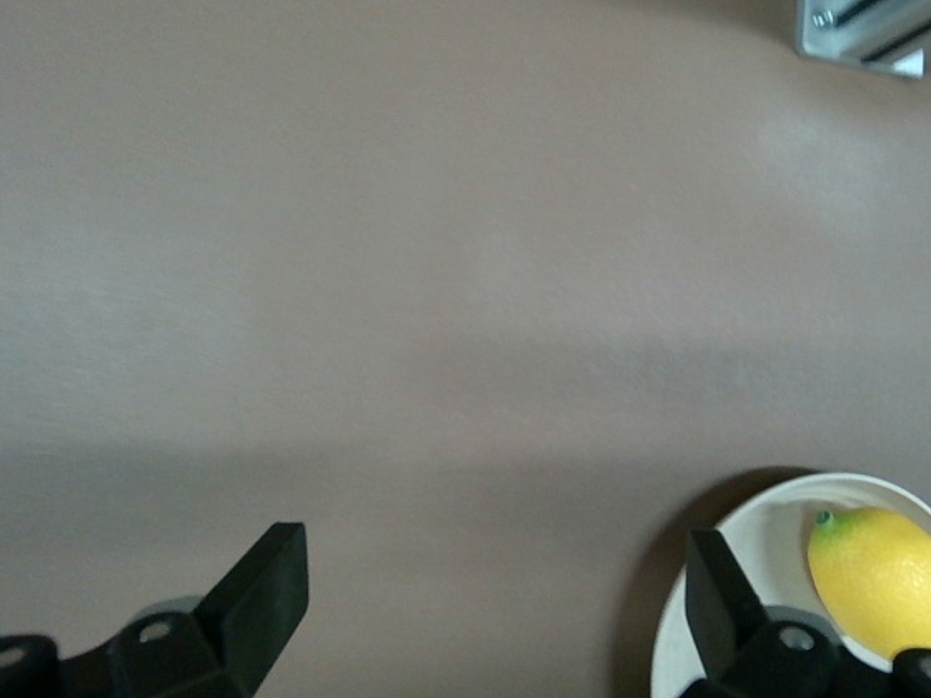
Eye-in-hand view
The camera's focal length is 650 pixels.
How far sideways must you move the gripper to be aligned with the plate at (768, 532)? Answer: 13.1 centimetres right
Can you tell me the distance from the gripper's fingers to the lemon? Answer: approximately 22.1 centimetres
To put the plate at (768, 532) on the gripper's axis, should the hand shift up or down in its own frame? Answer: down
